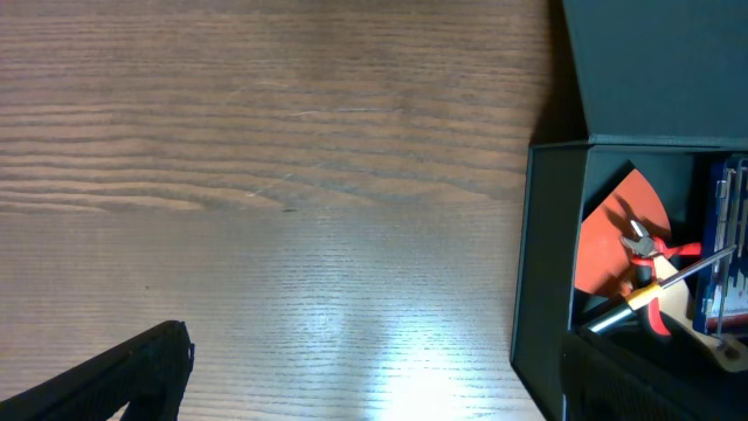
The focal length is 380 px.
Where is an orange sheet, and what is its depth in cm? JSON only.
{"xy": [632, 202], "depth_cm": 28.2}
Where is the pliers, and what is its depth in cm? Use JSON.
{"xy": [648, 246], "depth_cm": 26.5}
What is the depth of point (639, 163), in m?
0.289
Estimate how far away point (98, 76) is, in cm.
27.8
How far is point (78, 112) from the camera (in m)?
0.281
